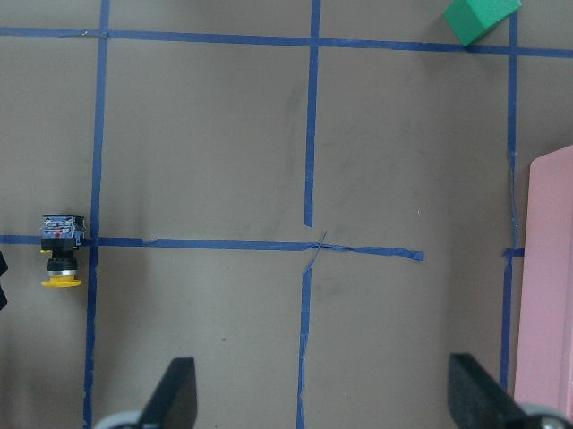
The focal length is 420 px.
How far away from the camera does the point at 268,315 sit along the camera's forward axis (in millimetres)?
478

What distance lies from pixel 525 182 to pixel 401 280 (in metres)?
0.19

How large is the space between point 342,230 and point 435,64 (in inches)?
8.70

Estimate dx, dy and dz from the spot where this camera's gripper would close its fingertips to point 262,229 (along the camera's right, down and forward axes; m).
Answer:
(-0.041, -0.042, 0.317)

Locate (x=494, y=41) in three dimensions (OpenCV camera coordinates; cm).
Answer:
(24.2, -20.4, 48.5)

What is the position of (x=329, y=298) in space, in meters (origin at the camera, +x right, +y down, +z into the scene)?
(0.049, 0.095, 0.480)

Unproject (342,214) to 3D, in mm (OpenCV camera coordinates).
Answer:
(63, -1, 480)

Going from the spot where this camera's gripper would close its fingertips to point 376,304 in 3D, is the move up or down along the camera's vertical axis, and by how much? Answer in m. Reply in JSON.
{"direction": "down", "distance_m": 0.045}

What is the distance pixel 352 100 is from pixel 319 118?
0.04 meters

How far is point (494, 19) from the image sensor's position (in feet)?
1.43

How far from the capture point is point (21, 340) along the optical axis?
47.0cm

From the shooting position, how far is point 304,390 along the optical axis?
0.48 metres

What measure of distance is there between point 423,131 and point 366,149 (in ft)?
0.23

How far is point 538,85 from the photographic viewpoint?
487mm

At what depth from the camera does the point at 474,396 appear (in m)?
0.12

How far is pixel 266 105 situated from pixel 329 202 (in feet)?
0.43

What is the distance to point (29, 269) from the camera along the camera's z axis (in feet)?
1.54

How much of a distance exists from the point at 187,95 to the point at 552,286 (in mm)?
442

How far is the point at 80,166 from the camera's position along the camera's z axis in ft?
1.54

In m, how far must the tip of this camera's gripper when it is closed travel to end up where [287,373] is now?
0.34

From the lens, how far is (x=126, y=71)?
47.1cm

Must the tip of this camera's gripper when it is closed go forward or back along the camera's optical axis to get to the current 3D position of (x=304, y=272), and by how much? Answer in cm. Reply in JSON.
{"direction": "forward", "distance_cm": 31.9}
